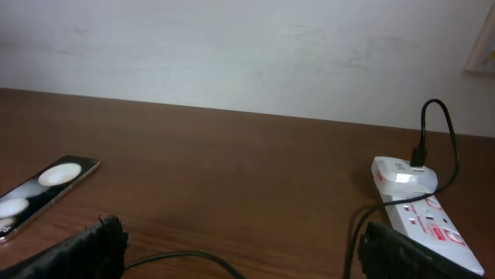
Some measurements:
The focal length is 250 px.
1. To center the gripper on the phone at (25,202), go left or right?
left
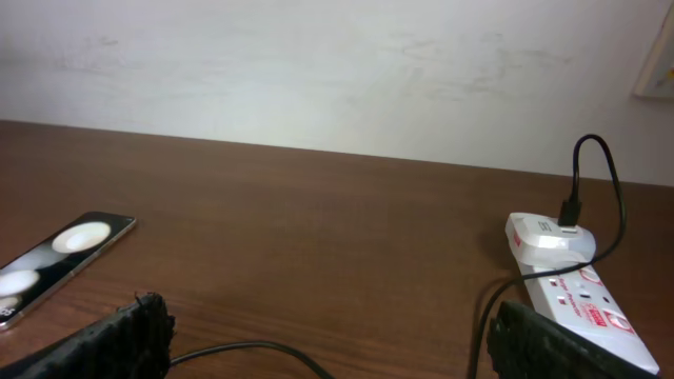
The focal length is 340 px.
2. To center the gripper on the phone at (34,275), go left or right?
left
